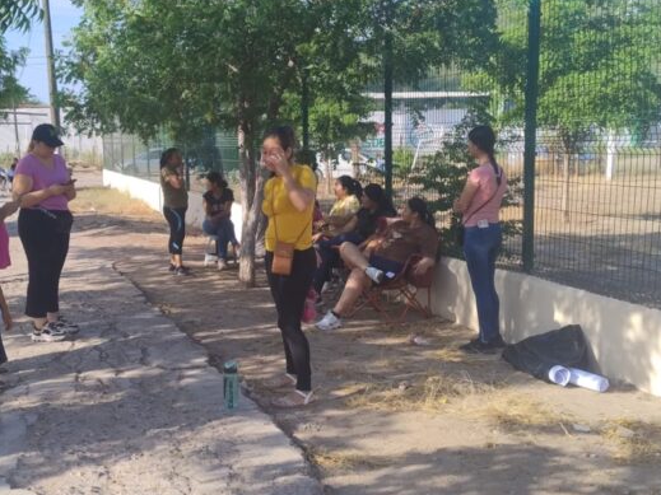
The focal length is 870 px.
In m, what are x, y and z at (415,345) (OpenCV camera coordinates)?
(0.65, 0.76, 6.93)

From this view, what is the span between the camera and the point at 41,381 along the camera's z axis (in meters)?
5.80

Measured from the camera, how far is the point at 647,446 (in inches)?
189

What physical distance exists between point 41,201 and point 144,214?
42.4ft

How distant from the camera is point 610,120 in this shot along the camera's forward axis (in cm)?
600

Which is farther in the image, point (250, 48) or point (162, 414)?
point (250, 48)

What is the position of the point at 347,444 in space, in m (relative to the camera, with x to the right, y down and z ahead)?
(0.08, 1.07, 4.79)

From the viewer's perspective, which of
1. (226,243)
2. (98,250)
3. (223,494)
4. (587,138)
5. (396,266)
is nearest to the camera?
(223,494)

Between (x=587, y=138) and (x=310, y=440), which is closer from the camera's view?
(x=310, y=440)

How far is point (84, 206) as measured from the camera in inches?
857

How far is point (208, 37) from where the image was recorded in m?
7.49

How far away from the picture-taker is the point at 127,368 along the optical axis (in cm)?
614

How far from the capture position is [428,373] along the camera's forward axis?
20.1 ft

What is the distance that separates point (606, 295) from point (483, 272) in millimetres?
874

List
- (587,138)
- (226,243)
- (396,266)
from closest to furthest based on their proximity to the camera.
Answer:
(587,138)
(396,266)
(226,243)

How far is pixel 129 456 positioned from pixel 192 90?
5266mm

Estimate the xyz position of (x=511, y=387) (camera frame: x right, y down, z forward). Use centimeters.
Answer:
(115, 90, 582)

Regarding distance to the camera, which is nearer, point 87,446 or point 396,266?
point 87,446

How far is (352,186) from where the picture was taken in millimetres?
8452

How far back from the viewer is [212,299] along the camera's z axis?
8.81 meters

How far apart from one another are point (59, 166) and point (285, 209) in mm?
2274

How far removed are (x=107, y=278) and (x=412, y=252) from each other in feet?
13.9

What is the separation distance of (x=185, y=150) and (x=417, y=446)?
35.4 ft
